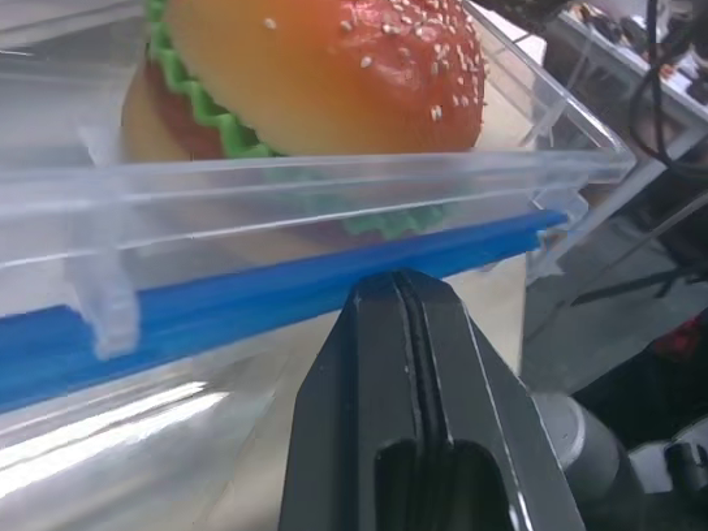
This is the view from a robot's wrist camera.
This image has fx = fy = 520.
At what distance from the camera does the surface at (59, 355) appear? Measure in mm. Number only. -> 72
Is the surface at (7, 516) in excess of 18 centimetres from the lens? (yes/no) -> no
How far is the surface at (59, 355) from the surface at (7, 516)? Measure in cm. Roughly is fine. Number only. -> 9
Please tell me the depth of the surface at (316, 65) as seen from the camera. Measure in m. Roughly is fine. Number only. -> 0.10
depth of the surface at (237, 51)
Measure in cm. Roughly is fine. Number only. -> 11
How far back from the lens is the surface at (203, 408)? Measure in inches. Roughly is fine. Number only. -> 7
